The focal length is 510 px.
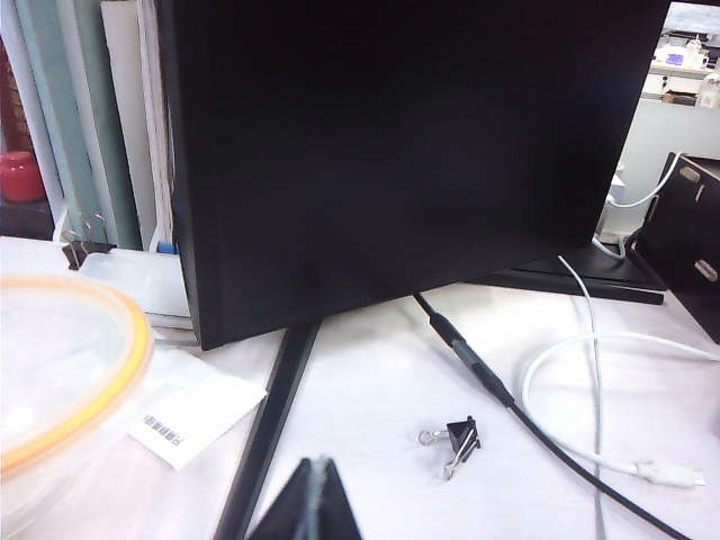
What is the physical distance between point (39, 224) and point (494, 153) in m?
0.35

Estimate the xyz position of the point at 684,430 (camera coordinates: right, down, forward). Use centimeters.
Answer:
(21.5, 10.9, 35.0)

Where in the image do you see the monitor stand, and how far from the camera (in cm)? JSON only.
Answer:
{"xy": [269, 416], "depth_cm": 31.6}

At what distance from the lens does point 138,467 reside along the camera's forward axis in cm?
28.3

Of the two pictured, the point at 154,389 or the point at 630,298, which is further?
the point at 630,298

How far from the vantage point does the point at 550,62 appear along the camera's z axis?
1.119ft

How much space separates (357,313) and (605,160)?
244mm

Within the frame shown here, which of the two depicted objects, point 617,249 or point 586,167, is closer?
point 586,167

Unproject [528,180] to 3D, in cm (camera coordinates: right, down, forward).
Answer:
(12.1, -6.9, 38.9)

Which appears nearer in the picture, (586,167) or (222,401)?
(222,401)

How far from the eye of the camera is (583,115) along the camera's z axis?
15.13 inches

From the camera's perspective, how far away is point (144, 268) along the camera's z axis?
355mm

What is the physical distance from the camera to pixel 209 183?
0.26 m

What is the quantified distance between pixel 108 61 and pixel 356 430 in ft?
1.01

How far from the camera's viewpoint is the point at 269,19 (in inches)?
9.20

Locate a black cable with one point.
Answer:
(545, 439)

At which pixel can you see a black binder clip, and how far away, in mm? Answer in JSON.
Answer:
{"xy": [452, 432], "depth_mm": 301}

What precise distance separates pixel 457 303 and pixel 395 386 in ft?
0.45

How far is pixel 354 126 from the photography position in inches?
11.17

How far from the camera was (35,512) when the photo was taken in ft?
0.83
